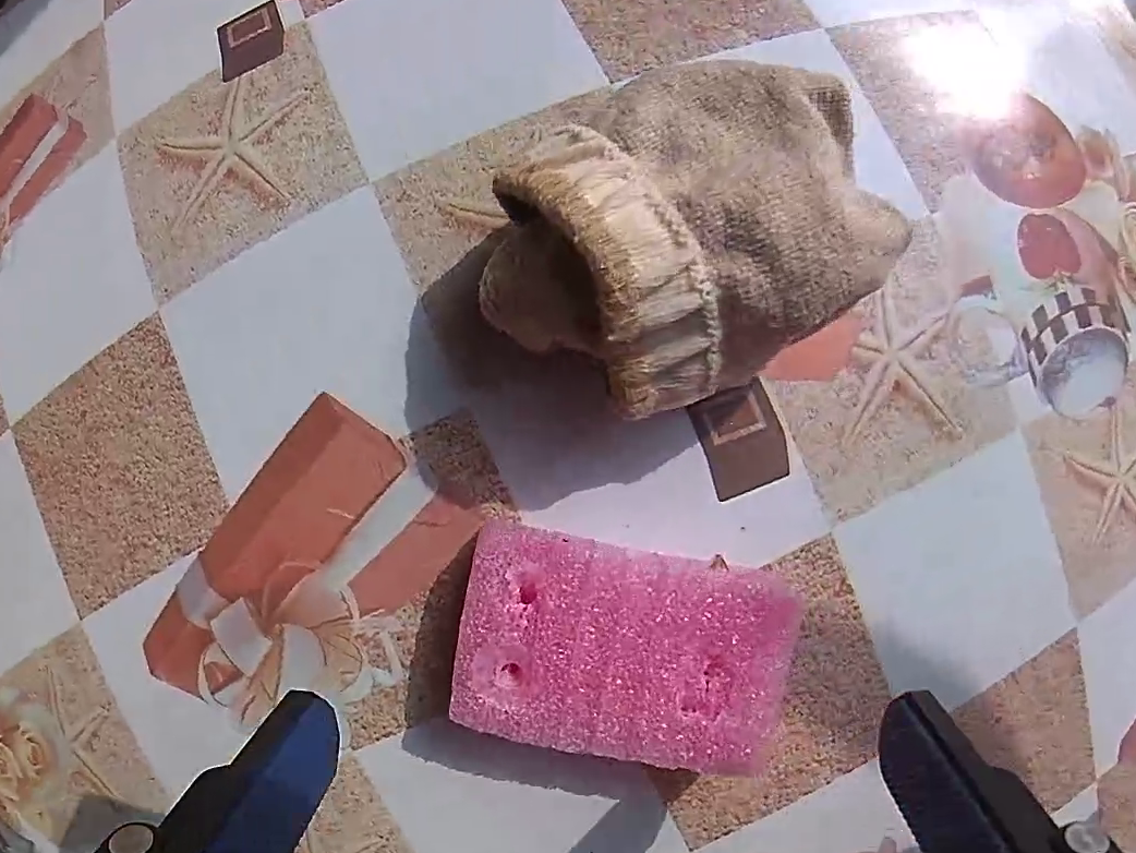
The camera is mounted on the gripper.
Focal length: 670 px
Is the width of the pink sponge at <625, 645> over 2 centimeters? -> Yes
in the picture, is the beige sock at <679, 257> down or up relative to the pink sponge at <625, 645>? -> Up
